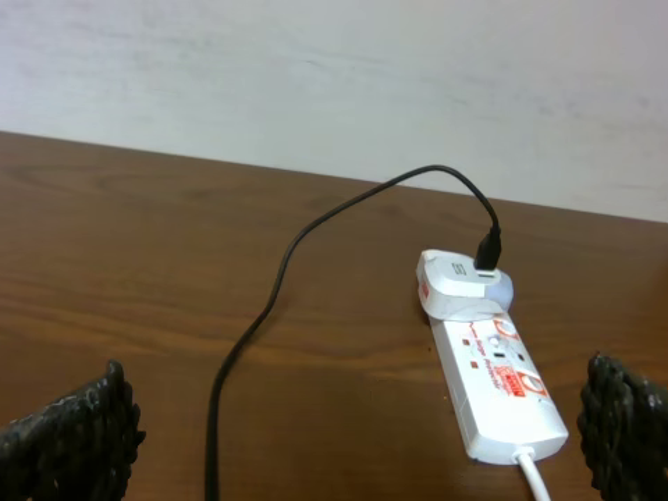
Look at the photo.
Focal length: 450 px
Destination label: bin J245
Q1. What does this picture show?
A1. A white power strip with a charger plugged into it and a black cable attached sits on a brown wooden surface, with dark gripper fingers at the lower edges.

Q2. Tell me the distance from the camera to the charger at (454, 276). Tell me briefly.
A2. 34.0 centimetres from the camera.

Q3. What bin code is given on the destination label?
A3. Bin J245

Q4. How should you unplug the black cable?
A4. Grip it by its connector and pull gently straight out, rather than tugging on the cord.

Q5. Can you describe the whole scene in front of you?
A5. A brown wood-grain surface runs up to a pale wall at the back. On the right is a white power strip with red printing, holding a white plug-in charger, and a black cable curves from the charger across to the left. My dark, textured gripper fingers show at the lower left and lower right.

